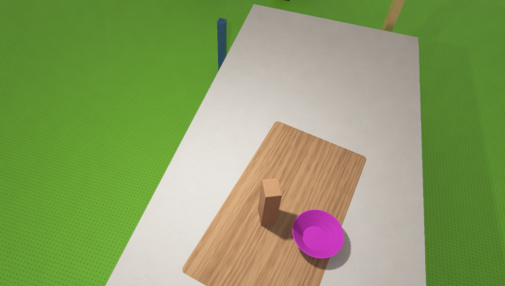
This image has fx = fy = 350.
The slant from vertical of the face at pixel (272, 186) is 90 degrees.
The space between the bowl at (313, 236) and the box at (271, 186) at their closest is 2 inches.
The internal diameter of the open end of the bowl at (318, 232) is 6 inches.
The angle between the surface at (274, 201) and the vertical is 0 degrees.
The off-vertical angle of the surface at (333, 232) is 42 degrees.
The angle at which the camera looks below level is 52 degrees.
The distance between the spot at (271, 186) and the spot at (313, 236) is 9 inches.
